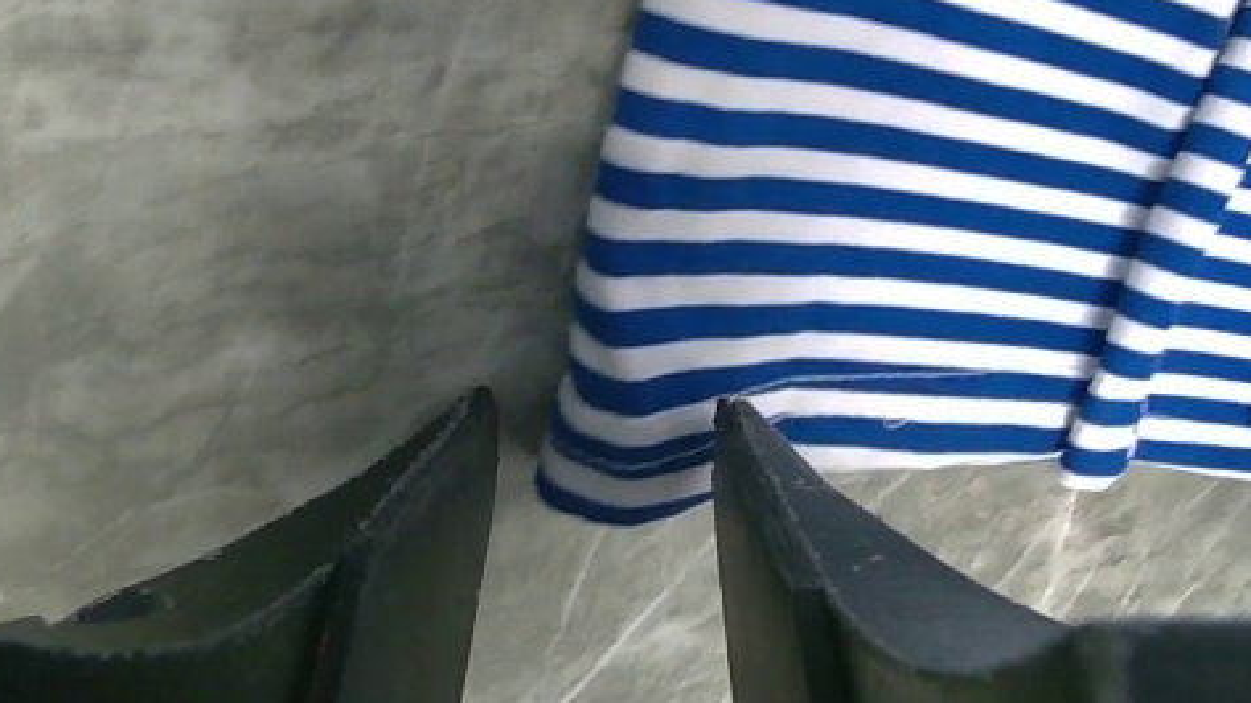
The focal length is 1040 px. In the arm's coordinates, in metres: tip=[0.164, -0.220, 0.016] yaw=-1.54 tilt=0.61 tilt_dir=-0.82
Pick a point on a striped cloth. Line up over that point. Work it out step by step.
Striped cloth: pixel (1061, 43)
Where the gripper would land: (597, 417)
Error right in the picture ≈ 0.076 m
Error up in the picture ≈ 0.046 m
Picture right, in the arm's axes = (cos(yaw), sin(yaw)) = (cos(-1.54), sin(-1.54)) = (0.031, -1.000)
Picture up, in the arm's axes = (-sin(yaw), cos(yaw)) = (1.000, 0.031)
Move = error right × picture right + error up × picture up = 0.076 × (0.031, -1.000) + 0.046 × (1.000, 0.031) = (0.048, -0.075) m
Goal = tip + move = (0.164, -0.220) + (0.048, -0.075) = (0.212, -0.295) m
Distance to move = √(0.048² + (-0.075)²) = 0.089 m
Lined up before the move (within 0.02 m)? 0.089 ≥ 0.02, so no
